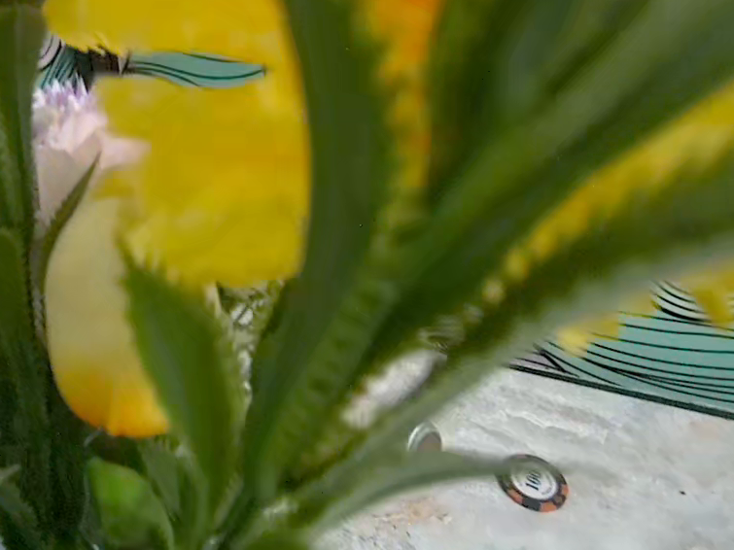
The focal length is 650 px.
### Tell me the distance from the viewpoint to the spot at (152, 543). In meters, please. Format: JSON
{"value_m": 0.113}

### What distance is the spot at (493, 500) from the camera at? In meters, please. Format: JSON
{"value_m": 0.468}

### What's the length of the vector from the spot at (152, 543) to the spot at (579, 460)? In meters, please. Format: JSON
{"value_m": 0.431}

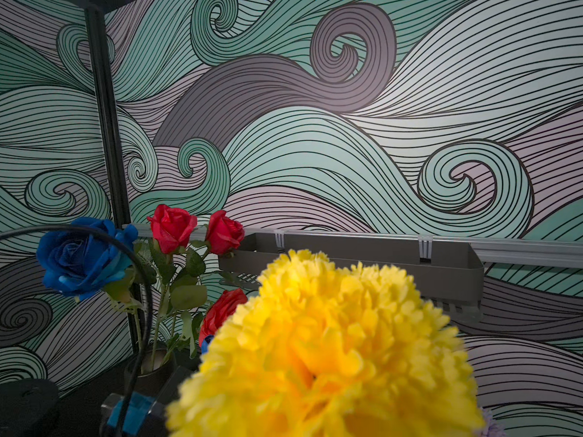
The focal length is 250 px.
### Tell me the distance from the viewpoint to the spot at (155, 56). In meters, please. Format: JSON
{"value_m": 0.653}

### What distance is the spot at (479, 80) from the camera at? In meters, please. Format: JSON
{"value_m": 0.348}

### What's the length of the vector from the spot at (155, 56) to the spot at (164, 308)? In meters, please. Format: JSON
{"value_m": 0.594}

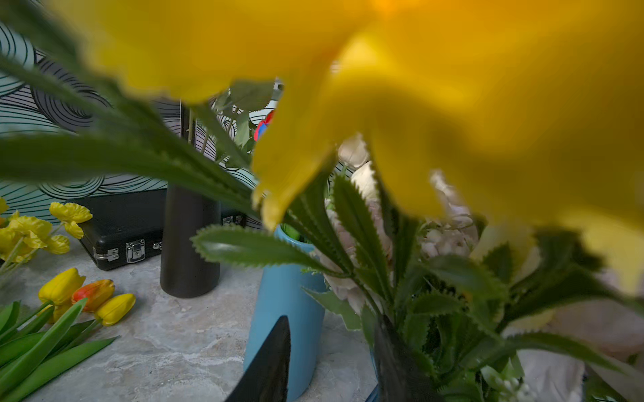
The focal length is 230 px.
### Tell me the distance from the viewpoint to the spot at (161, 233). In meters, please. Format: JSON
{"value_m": 0.493}

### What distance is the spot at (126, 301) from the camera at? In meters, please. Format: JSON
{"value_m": 0.356}

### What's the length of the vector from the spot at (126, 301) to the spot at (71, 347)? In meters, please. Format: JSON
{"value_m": 0.067}

